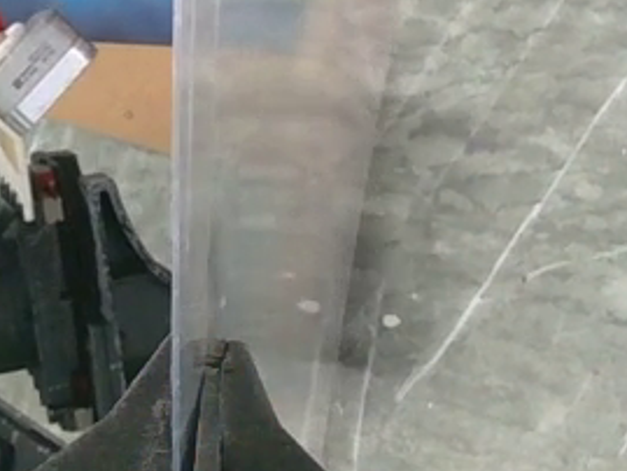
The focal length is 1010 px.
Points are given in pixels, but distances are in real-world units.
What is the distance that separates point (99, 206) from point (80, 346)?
5.2 centimetres

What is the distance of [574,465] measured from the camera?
37.2 cm

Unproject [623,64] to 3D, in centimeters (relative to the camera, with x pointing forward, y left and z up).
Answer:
(36.7, -10.9, 6.1)

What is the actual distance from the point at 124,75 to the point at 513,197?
0.777 ft

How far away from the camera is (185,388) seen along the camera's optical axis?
0.115m

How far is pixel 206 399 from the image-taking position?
11.2 centimetres

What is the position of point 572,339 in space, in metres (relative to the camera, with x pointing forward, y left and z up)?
(0.375, -0.093, -0.038)

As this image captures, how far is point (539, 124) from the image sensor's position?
0.386 metres

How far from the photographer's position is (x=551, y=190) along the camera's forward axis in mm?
382

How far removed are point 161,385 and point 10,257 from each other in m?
0.258

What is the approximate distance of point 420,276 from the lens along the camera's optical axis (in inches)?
16.39

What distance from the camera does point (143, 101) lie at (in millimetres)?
521

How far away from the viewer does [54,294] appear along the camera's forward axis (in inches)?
14.09

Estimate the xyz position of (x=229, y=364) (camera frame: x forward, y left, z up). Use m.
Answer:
(0.125, 0.011, -0.016)

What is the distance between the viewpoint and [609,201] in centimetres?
36.8
